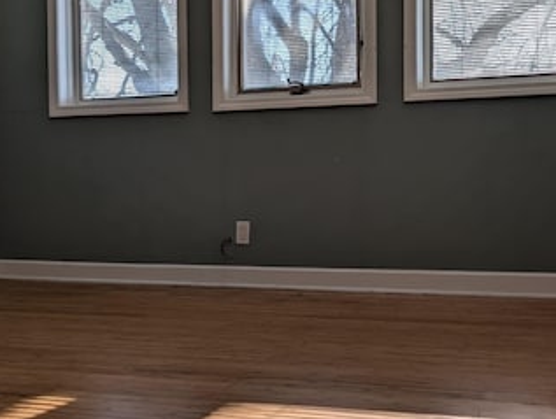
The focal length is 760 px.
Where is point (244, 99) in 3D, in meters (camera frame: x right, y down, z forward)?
(-0.18, -0.58, 3.96)

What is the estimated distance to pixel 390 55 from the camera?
378 centimetres

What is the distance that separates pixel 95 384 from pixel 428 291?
2.15 m

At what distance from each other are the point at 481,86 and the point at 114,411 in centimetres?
263

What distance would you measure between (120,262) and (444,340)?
7.10 feet

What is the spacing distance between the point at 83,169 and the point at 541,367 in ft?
9.34

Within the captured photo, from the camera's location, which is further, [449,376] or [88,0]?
[88,0]

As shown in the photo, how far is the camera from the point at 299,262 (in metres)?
3.90

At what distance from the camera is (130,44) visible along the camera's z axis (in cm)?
424

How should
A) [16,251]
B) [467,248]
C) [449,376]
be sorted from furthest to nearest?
[16,251] → [467,248] → [449,376]

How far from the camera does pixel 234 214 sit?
3978 mm

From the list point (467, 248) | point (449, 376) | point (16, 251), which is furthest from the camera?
point (16, 251)

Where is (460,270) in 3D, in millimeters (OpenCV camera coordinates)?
(864, 295, 3685)

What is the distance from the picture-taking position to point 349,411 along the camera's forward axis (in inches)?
66.3

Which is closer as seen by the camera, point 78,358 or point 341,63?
point 78,358

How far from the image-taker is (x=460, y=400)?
1782 millimetres

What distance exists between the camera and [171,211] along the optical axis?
13.3 feet

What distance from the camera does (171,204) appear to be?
4.07m

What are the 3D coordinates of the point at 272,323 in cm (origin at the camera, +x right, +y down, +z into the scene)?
(-2, 43, 284)

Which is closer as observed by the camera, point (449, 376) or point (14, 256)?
point (449, 376)

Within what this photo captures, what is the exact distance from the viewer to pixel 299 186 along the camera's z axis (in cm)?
390

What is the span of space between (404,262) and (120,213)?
156 centimetres

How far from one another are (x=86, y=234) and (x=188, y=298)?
1.01 meters
